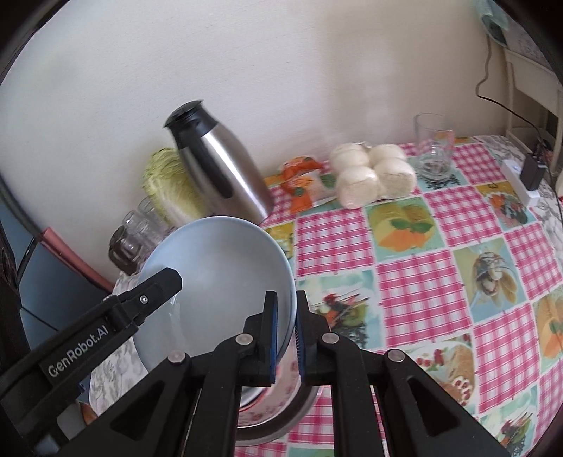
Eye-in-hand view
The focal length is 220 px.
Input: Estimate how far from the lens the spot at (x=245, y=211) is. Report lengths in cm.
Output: 42.1 cm.
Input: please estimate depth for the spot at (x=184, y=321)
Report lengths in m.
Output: 0.143 m.
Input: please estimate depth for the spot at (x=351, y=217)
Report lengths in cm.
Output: 35.8 cm.
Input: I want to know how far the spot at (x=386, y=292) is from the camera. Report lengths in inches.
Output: 10.4 in.
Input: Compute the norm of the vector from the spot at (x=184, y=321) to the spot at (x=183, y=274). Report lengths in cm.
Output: 3.6 cm.
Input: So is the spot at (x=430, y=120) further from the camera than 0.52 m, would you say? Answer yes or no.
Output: No.
